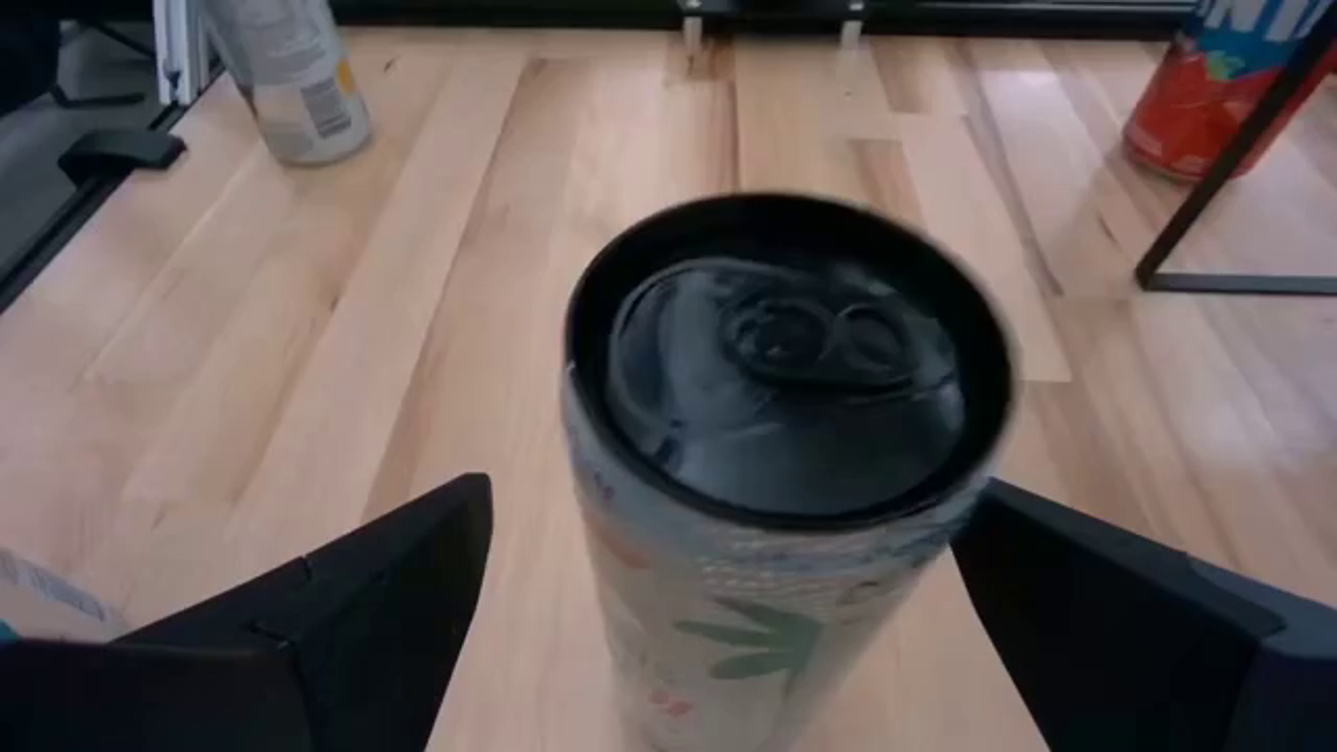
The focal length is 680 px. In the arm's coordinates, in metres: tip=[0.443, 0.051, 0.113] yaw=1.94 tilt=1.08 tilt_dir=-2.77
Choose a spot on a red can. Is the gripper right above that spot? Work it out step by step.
Red can: pixel (1241, 34)
Where the gripper would land: (730, 497)
Error right in the image ~ 0.250 m
Error up in the image ~ 0.266 m
Image right, in the arm's axes = (cos(yaw), sin(yaw)) = (cos(1.94), sin(1.94)) = (-0.361, 0.933)
Image up, in the arm's axes = (-sin(yaw), cos(yaw)) = (-0.933, -0.361)
Move = error right * image right + error up * image up = 0.250 * (-0.361, 0.933) + 0.266 * (-0.933, -0.361) = (-0.338, 0.137) m
New position = tip + move = (0.443, 0.051) + (-0.338, 0.137) = (0.105, 0.188) m
Length of the move = sqrt((-0.338)**2 + 0.137**2) = 0.365 m
Lined up (within 0.02 m)? 0.365 >= 0.02, so no
